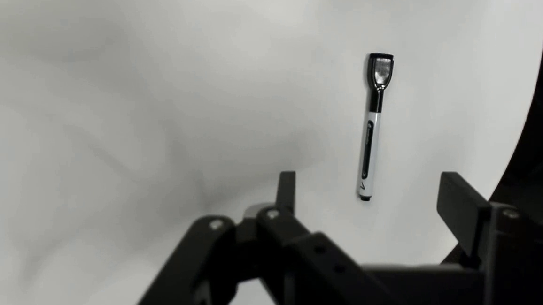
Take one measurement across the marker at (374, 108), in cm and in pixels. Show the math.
Real size ≈ 12.6 cm
Edge pixels: (362, 200), (382, 53)
Apparent size = √((382 − 362)² + (200 − 53)²) = 148 px
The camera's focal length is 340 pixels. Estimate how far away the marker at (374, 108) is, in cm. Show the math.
Depth = focal length × real size ÷ apparent size = 340 × 12.6 ÷ 148 = 28.9 cm
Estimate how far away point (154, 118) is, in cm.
26.3
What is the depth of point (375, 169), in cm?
30.7
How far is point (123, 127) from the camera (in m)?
0.260
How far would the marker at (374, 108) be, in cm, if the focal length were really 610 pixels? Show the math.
Depth = focal length × real size ÷ apparent size = 610 × 12.6 ÷ 148 = 51.9 cm
